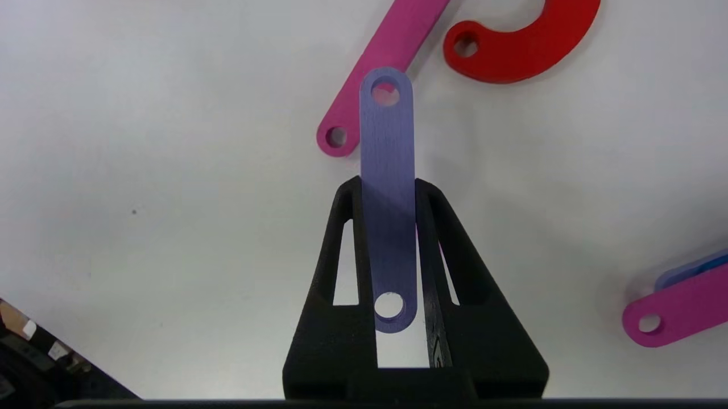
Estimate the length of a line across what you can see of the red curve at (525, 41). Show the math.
True size ≈ 5.5 cm
Edges: (447, 62), (591, 25)
Size in pixels = sqrt((591 - 447)^2 + (62 - 25)^2) = 149 px
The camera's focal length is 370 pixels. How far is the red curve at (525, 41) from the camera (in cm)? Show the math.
Depth = focal length * true size / size in pixels = 370 * 5.5 / 149 = 13.7 cm
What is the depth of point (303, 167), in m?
0.163
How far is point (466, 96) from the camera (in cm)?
15.2
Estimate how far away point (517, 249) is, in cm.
15.8
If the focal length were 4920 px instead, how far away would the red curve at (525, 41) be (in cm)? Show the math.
Depth = focal length * true size / size in pixels = 4920 * 5.5 / 149 = 181.6 cm
